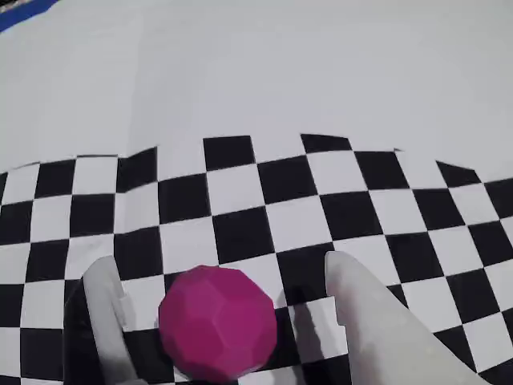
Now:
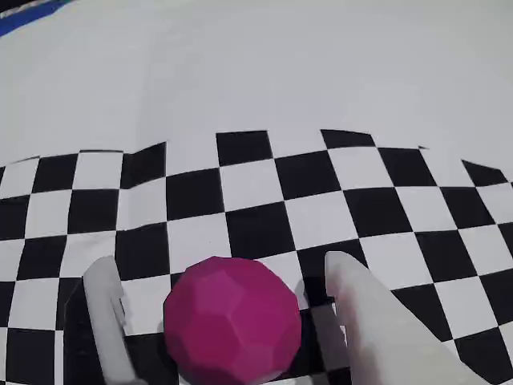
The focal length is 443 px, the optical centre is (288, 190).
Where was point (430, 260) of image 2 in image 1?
[399, 261]
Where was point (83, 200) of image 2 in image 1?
[83, 205]
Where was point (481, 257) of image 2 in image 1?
[448, 258]
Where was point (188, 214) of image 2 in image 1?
[179, 218]
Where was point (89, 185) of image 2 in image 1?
[87, 190]
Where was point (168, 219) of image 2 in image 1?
[161, 223]
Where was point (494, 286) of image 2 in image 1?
[460, 286]
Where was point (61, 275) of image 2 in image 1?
[66, 277]
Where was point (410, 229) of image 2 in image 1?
[381, 232]
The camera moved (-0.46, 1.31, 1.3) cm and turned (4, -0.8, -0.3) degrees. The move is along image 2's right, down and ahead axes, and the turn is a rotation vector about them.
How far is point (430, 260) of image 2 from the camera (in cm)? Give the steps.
Same point in image 1: (399, 261)
Lens distortion: too large to triangulate
Depth ≈ 13.5 cm
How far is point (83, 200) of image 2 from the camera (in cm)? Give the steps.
Same point in image 1: (83, 205)
Lens distortion: too large to triangulate
Depth ≈ 14.9 cm
